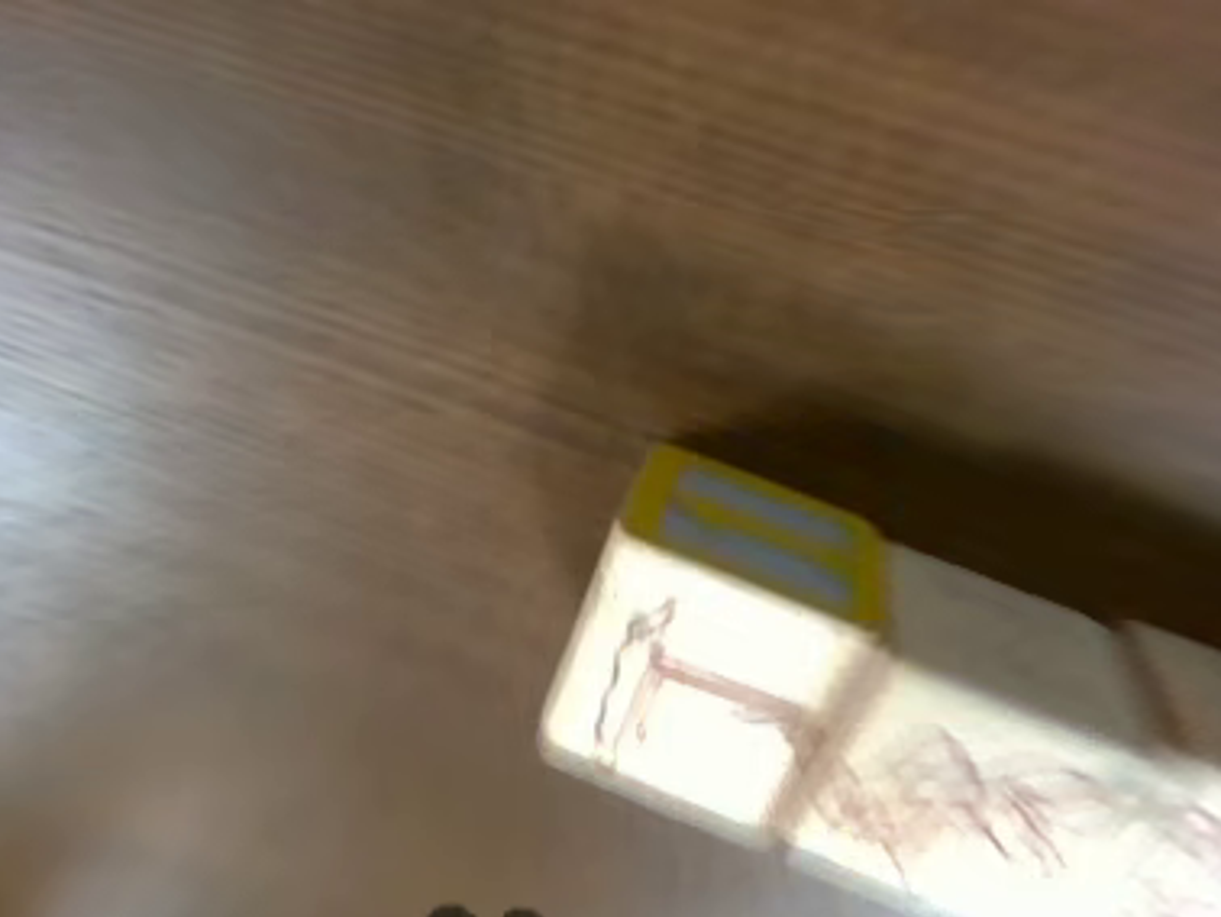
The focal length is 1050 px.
Ignore everything else; how wide is the pale block located at (983,792)?
A: 4.2 cm B: 2.9 cm C: 6.2 cm D: 9.0 cm
Answer: B
